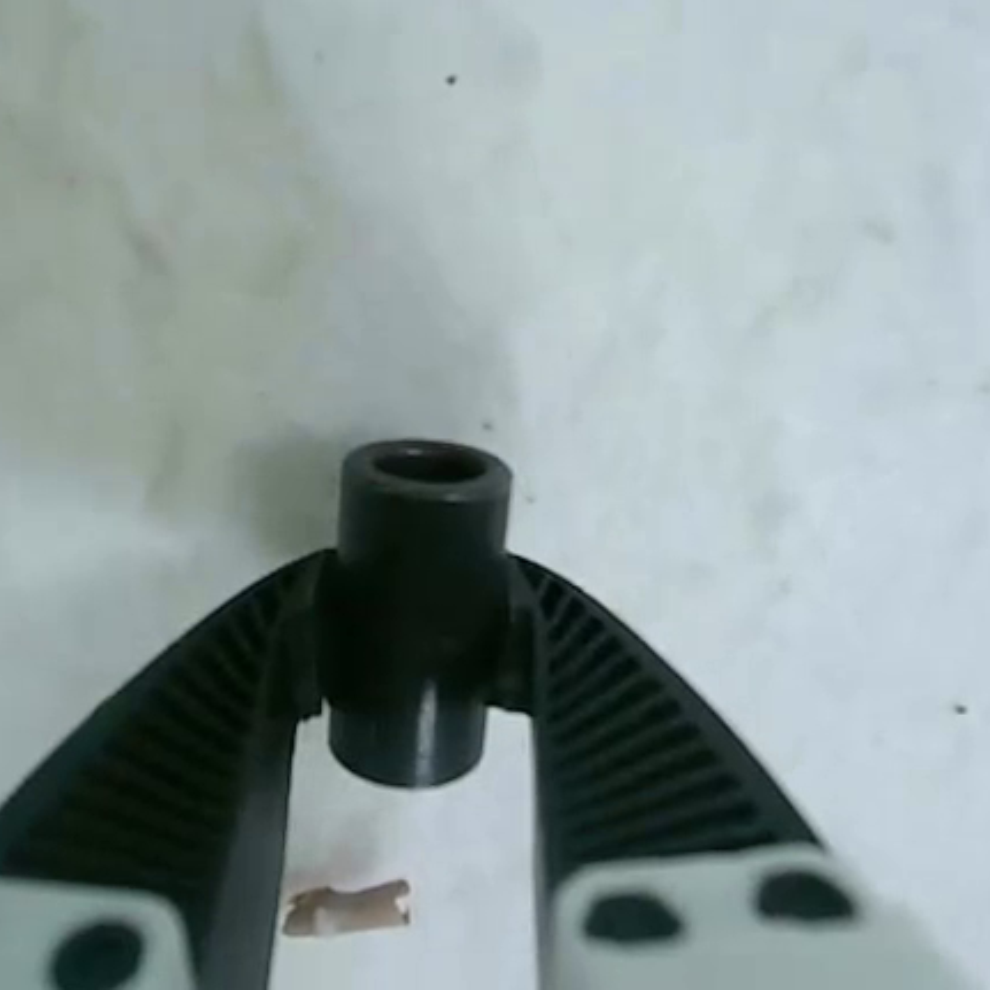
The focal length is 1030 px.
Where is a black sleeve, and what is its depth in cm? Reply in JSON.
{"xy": [421, 511], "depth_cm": 10.7}
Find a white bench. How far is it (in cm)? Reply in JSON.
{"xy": [793, 233], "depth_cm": 12.0}
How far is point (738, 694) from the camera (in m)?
0.142
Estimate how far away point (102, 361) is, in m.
0.124
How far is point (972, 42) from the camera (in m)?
0.113
